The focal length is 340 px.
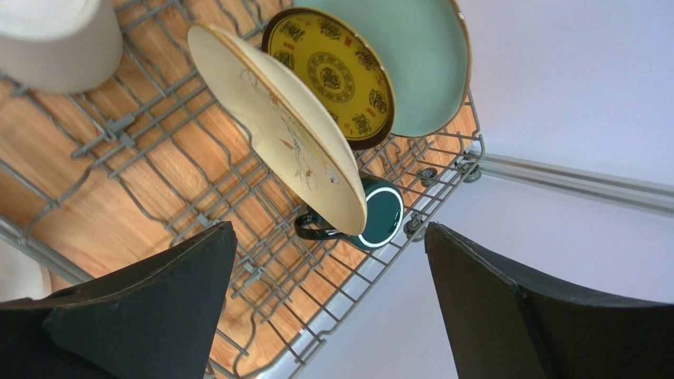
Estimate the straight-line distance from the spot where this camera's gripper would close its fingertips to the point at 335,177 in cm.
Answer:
10.4

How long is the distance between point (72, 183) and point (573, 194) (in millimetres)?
635

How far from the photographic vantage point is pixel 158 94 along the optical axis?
0.995 feet

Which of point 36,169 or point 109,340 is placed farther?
point 36,169

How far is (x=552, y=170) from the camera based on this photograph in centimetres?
54.1

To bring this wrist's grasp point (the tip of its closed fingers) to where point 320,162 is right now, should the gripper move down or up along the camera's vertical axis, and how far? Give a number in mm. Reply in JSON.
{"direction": "up", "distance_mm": 38}

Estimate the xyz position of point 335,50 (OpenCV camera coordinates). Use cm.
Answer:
(0.3, -12.0, 29.5)

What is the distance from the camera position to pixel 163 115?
12.19 inches

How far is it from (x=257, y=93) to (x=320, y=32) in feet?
0.252

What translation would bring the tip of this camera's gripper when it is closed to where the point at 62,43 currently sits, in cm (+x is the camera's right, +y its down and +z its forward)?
(-15.2, -9.9, 4.0)

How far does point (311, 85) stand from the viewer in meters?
0.347

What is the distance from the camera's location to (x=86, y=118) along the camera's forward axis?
0.283 meters

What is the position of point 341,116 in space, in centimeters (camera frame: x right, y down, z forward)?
(0.9, -7.5, 35.4)

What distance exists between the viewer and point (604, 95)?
0.420 m

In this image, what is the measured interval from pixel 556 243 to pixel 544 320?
1.612 ft

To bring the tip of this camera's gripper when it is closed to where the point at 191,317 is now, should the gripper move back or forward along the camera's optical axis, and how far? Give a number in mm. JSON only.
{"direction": "back", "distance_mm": 47}

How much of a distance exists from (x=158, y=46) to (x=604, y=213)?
0.592 metres

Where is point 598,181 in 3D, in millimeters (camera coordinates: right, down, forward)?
(389, -9, 491)

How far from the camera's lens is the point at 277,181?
0.389 metres

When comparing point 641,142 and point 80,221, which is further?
point 641,142

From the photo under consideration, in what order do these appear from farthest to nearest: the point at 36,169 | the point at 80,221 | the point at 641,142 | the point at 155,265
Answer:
the point at 641,142
the point at 80,221
the point at 36,169
the point at 155,265

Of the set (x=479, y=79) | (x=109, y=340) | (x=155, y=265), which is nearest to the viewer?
(x=109, y=340)

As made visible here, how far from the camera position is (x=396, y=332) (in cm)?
47.4

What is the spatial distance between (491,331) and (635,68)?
451 millimetres

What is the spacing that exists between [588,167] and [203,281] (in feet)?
1.917

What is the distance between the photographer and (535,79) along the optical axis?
1.535 ft

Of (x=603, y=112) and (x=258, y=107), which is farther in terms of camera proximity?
(x=603, y=112)
